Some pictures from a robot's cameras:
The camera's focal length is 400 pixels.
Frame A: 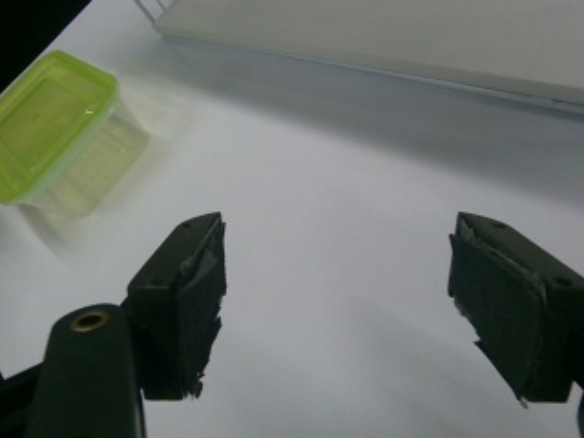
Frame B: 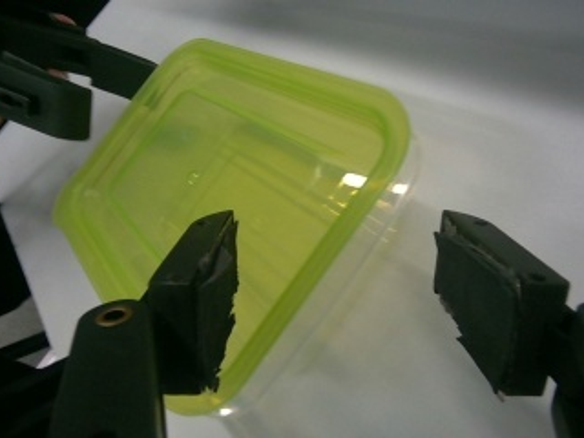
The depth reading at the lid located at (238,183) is 21 centimeters.
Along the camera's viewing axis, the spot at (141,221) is 24 centimeters out.
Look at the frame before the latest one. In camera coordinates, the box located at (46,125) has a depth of 29 centimeters.
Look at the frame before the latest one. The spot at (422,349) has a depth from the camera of 16 centimeters.
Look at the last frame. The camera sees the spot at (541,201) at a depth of 13 centimeters.
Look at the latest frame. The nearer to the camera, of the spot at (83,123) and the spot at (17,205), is the spot at (83,123).
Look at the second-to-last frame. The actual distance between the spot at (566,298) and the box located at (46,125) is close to 32 centimeters.
